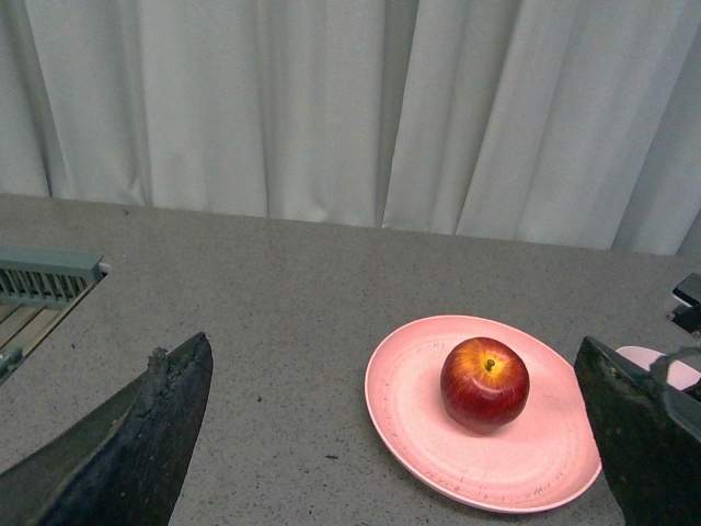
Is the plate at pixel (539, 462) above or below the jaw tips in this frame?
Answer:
In the frame, the plate at pixel (539, 462) is below the jaw tips.
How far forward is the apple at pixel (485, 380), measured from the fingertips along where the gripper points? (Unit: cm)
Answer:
The apple at pixel (485, 380): 20.4 centimeters.
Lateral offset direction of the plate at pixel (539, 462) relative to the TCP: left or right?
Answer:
Easy: right.
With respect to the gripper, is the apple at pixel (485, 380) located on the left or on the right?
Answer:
My answer: right.
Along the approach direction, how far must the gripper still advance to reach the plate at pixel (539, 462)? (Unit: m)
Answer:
The plate at pixel (539, 462): 0.172 meters.
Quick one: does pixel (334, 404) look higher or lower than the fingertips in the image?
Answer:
Pixel (334, 404) is lower in the image.
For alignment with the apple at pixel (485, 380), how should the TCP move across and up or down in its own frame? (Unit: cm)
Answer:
Move the gripper 10.9 centimeters right and 20.9 centimeters down.
